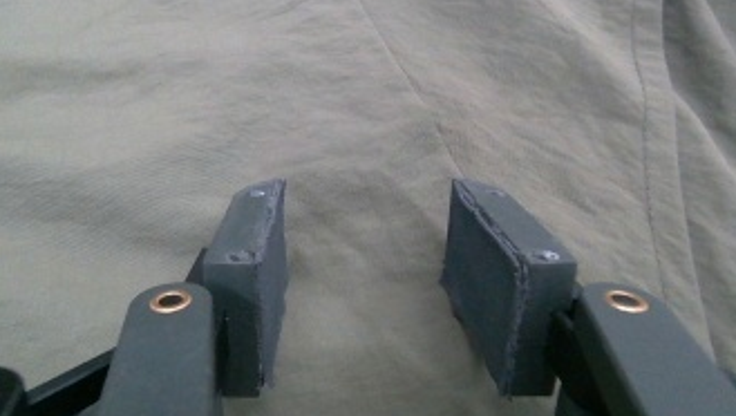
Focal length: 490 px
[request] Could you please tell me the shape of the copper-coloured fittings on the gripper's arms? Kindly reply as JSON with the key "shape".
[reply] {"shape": "ring"}
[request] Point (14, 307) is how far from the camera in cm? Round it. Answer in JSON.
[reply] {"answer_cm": 12}
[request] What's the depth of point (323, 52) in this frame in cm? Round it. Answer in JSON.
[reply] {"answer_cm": 17}
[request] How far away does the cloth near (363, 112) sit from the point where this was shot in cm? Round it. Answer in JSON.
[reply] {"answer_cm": 16}
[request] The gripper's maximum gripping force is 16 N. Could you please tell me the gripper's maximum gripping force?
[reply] The gripper's maximum gripping force is 16 N.
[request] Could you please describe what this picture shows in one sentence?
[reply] The picture shows the two dark jaws of an open gripper in front of a wrinkled, greyish-green cloth with visible seams.
